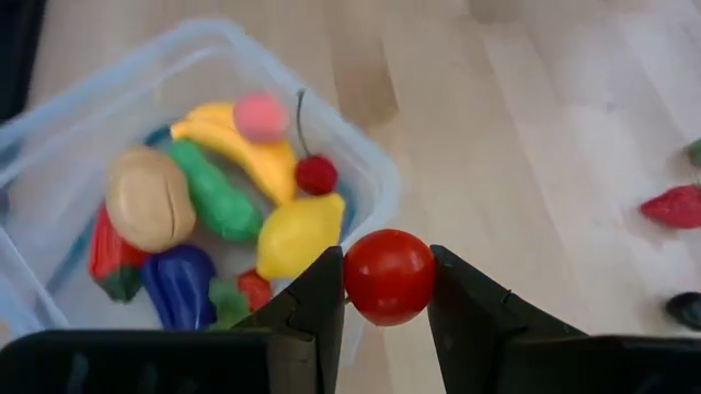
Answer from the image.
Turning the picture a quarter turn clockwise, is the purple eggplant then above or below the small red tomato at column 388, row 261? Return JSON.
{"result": "above"}
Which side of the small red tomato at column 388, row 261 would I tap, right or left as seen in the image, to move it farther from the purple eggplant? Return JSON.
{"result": "left"}
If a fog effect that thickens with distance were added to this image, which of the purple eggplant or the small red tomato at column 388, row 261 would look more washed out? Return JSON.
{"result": "the purple eggplant"}
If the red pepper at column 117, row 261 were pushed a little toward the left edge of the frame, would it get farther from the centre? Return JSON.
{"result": "yes"}
